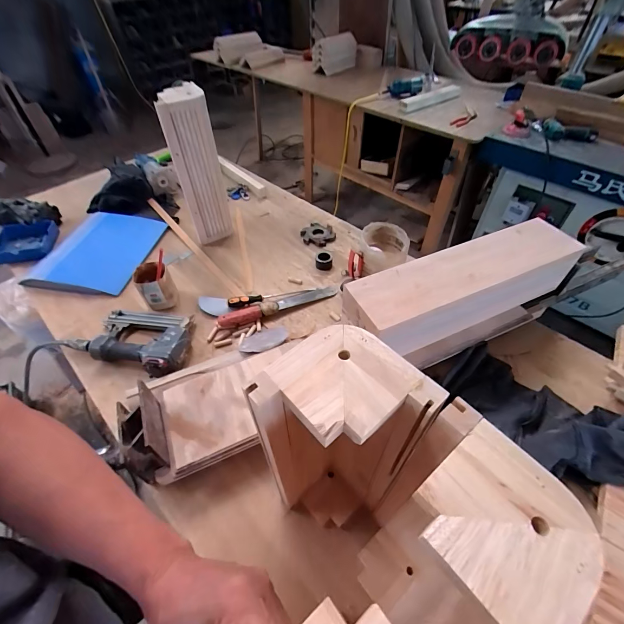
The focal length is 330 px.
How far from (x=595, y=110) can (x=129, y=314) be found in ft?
6.315

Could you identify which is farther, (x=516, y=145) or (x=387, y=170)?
(x=387, y=170)

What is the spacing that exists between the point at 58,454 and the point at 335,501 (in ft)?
1.254

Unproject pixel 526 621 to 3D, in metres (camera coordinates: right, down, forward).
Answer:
(0.114, 0.164, 0.176)

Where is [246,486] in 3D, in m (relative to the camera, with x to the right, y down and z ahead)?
(-0.110, 0.292, 0.555)

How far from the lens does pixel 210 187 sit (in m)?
0.866

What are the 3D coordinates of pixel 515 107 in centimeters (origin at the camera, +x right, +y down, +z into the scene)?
(96.9, -97.1, 157.4)

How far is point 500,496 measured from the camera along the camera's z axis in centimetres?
21.5

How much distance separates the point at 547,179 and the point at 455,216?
609mm

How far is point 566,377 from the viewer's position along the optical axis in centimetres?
68.2

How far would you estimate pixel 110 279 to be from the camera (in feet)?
3.071

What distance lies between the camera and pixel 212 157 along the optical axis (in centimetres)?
80.0

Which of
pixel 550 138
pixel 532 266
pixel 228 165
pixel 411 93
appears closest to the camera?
pixel 532 266

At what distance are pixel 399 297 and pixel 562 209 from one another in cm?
131.6

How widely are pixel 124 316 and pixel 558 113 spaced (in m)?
1.897

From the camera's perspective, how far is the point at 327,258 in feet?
2.996

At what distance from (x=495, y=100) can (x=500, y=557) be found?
2.124 m

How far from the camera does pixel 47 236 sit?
0.959 meters

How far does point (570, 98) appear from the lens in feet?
4.775

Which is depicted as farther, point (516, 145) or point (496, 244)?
point (516, 145)

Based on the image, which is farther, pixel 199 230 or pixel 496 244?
pixel 199 230

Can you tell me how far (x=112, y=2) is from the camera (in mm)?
1797

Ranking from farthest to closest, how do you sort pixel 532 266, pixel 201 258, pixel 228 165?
pixel 228 165 → pixel 201 258 → pixel 532 266
